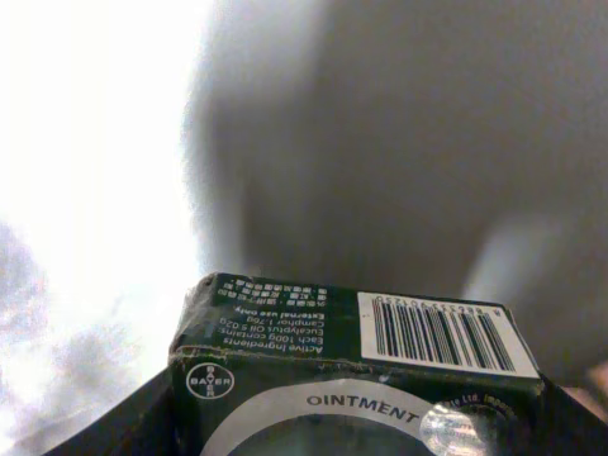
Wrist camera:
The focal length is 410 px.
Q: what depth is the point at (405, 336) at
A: Roughly 71 mm.
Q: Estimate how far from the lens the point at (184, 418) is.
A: Roughly 72 mm.
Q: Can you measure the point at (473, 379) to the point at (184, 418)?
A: Roughly 49 mm.
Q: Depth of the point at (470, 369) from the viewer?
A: Roughly 66 mm.
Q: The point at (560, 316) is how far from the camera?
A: Roughly 140 mm.
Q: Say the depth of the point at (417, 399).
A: Roughly 65 mm.
